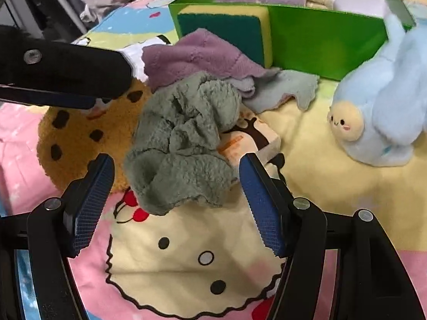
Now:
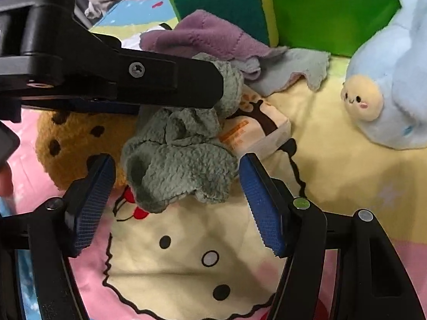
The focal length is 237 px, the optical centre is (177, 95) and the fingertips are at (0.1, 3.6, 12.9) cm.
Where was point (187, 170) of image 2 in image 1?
[192, 177]
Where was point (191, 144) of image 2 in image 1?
[193, 154]
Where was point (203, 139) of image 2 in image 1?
[203, 150]
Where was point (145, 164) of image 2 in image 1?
[152, 170]
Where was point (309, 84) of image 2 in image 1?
[298, 105]
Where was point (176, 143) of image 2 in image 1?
[180, 152]
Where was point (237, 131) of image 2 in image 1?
[233, 144]
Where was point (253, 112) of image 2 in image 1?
[247, 129]
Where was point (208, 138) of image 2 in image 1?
[208, 150]
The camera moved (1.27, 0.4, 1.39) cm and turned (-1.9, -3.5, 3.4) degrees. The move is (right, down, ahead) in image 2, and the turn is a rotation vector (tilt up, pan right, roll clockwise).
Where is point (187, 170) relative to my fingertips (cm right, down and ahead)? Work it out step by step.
Same point in image 1: (192, 177)
Lens distortion: small
With the camera's turn undone = (192, 177) rotated by (1.9, 3.5, -3.4) degrees = (211, 167)
Parallax in x = 211 - 187 = 24 px
Pixels from centre = 211 - 177 = 34 px
Depth = (focal length · move right - pixels from centre · move ahead) / parallax = (237 · 1.27 - 34 · 1.39) / 24 = (300.99 - 47.26) / 24 = 253.73 / 24 = 10.6 cm
Right of the camera = (x - centre x) · depth / focal length = (187 - 177) · 10.6 / 237 = 0.4 cm
Down from the camera = (y - centre y) · depth / focal length = (170 - 95) · 10.6 / 237 = 3.4 cm
From the fingertips = (right, down, depth) - fingertips = (0.4, 3.4, 10.6) - (0.1, 3.6, 12.9) = (0.3, -0.2, -2.3) cm
Would closing now pinch that exact spot? yes
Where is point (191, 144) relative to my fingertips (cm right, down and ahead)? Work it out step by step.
Same point in image 1: (193, 154)
Lens distortion: small
With the camera's turn undone = (193, 154) rotated by (1.9, 3.5, -3.4) degrees = (211, 145)
Parallax in x = 211 - 191 = 20 px
Pixels from centre = 211 - 177 = 34 px
Depth = (focal length · move right - pixels from centre · move ahead) / parallax = (237 · 1.27 - 34 · 1.39) / 20 = (300.99 - 47.26) / 20 = 253.73 / 20 = 12.7 cm
Right of the camera = (x - centre x) · depth / focal length = (191 - 177) · 12.7 / 237 = 0.8 cm
Down from the camera = (y - centre y) · depth / focal length = (144 - 95) · 12.7 / 237 = 2.6 cm
From the fingertips = (right, down, depth) - fingertips = (0.8, 2.6, 12.7) - (0.1, 3.6, 12.9) = (0.7, -1.0, -0.2) cm
Would closing now pinch that exact spot? maybe
